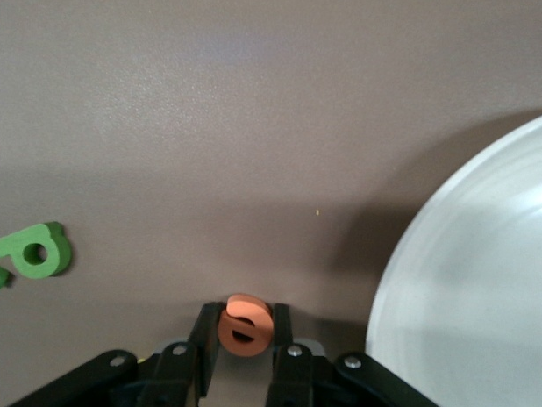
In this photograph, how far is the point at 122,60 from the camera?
5.86 inches

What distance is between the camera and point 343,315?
15.5cm

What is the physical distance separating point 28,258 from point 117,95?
8.7cm

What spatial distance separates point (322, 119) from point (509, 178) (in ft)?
0.261

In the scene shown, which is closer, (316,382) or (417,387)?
(316,382)

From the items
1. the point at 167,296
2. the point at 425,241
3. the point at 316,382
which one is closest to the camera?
the point at 316,382

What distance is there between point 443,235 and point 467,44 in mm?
79

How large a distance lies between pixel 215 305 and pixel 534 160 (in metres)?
0.147

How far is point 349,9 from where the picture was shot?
0.460ft

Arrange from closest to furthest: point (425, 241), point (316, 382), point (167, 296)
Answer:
point (316, 382), point (425, 241), point (167, 296)

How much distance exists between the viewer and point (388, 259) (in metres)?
0.150

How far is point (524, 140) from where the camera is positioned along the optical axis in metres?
0.130

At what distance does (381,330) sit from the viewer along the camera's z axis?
0.443 feet

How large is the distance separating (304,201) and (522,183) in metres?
0.089

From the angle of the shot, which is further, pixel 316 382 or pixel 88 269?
pixel 88 269

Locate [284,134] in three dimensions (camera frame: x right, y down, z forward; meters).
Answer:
(0.006, -0.030, 0.148)

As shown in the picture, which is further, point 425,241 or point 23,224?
point 23,224

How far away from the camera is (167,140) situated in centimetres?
15.2

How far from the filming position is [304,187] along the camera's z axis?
0.150 meters

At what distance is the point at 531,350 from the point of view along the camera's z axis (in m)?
0.148

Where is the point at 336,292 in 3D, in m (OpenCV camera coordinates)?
(0.030, 0.040, 0.154)

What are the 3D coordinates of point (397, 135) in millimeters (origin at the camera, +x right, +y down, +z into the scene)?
(54, -29, 145)

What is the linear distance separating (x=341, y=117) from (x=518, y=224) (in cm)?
8.7
